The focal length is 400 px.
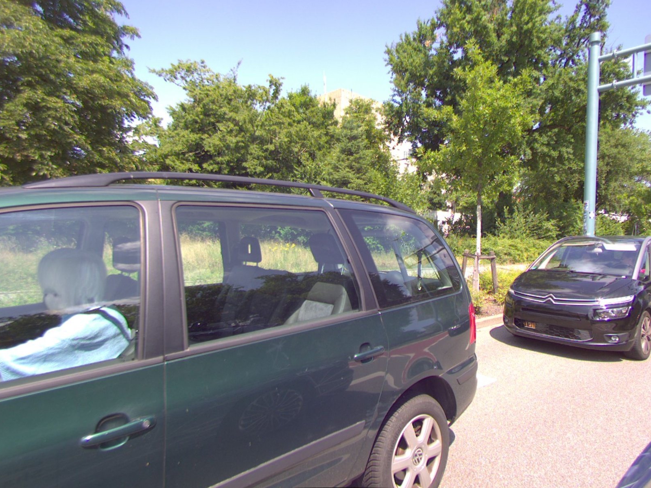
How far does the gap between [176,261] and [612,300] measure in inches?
214

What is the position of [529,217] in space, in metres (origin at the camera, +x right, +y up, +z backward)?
(12.21, 1.50, -23.64)

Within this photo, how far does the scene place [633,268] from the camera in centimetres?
568

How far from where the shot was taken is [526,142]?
2304 cm

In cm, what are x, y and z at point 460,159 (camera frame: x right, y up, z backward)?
(288, 174, -847)

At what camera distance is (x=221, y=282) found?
3.22 metres

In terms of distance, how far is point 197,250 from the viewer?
65.5 inches

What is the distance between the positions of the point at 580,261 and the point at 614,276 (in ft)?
6.15

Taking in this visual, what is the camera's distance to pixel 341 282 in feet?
12.3

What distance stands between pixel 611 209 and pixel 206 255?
4689cm

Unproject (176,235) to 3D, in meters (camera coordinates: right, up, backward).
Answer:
(-0.60, 0.03, -1.67)

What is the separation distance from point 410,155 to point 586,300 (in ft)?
16.3

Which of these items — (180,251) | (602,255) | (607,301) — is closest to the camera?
(180,251)

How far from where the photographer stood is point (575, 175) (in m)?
32.6

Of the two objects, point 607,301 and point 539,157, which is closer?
point 607,301

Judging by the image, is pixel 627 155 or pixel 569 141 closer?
pixel 569 141

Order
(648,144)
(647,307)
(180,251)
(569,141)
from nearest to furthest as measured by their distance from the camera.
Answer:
(180,251) → (647,307) → (569,141) → (648,144)

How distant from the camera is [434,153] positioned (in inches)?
333

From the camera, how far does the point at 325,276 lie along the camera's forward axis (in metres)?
3.52

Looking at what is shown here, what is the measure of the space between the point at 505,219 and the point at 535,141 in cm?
485

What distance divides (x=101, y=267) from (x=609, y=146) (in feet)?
125

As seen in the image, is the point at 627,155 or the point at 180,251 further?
the point at 627,155

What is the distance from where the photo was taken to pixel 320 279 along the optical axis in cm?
362
